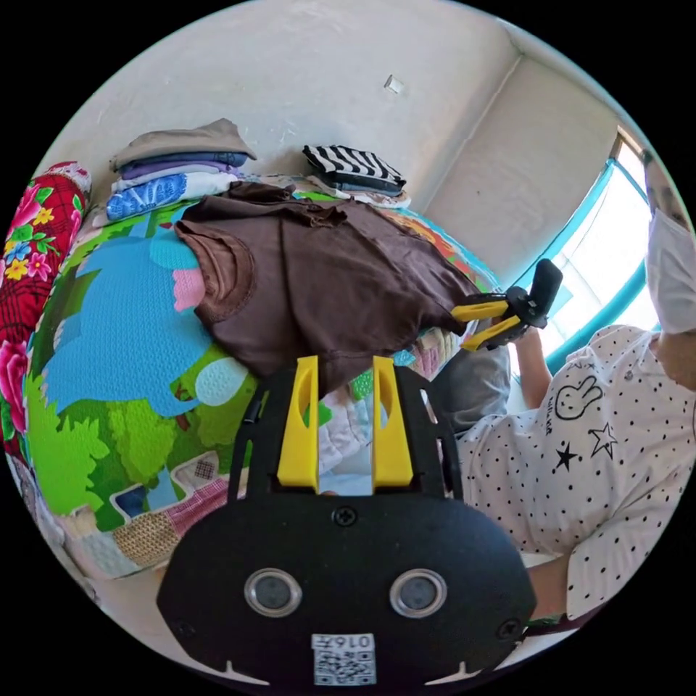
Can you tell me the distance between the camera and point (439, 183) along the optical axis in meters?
1.38

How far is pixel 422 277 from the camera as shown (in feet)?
1.45

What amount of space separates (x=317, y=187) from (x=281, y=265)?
768 millimetres

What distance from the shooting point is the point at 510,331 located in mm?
248

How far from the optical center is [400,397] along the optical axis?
9.1 cm

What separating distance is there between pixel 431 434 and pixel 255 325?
8.88 inches

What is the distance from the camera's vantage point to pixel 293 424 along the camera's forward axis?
78 millimetres

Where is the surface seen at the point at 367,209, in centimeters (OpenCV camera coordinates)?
(6.6, -54.8, 65.6)

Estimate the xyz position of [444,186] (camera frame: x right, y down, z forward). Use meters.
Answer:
(0.875, -1.565, 1.397)

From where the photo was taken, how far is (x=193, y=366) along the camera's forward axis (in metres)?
0.18

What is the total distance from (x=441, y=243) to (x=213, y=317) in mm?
885

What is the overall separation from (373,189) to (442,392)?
89.3 centimetres

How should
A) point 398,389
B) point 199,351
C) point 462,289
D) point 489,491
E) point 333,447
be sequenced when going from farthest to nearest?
point 462,289 → point 489,491 → point 333,447 → point 199,351 → point 398,389

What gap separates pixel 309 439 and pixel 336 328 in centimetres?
20.8

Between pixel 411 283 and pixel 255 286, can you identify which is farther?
pixel 411 283

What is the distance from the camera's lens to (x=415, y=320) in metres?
0.33

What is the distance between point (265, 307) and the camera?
9.82 inches

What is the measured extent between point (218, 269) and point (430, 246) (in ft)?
1.99

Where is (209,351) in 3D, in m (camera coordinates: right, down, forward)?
(-0.156, -0.004, 0.194)

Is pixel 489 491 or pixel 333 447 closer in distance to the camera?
pixel 333 447

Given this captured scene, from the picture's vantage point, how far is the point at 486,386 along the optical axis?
1.730ft

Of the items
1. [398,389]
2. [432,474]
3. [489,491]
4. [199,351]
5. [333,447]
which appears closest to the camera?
[432,474]

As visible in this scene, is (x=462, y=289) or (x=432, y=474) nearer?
(x=432, y=474)
